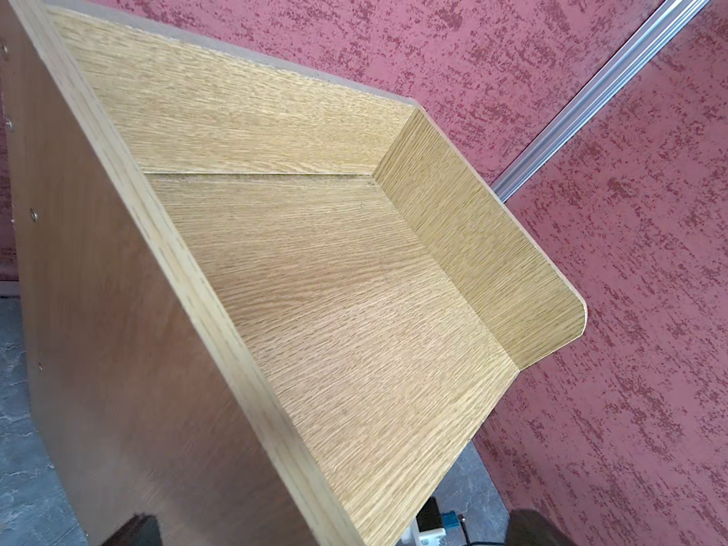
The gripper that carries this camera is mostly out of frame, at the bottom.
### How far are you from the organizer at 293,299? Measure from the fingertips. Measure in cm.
16 centimetres

